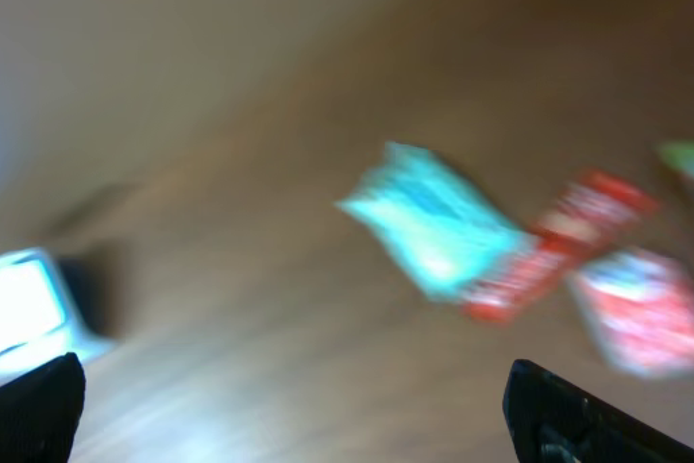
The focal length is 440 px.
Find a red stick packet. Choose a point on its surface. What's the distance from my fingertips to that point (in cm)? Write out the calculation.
Where the fingertips would meet: at (293, 379), depth: about 9.5 cm
Red stick packet: at (602, 205), depth: about 34.2 cm
Ahead = object depth - fingertip depth = 34.2 - 9.5 = 24.7 cm
Right of the fingertips: about 24.3 cm
Down from the fingertips: about -4.5 cm
Total distance = sqrt(ahead^2 + right^2 + down^2) = sqrt(24.7^2 + 24.3^2 + (-4.5)^2) = 34.9 cm
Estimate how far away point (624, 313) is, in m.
0.30
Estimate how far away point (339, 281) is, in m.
0.40
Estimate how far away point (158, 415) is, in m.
0.43
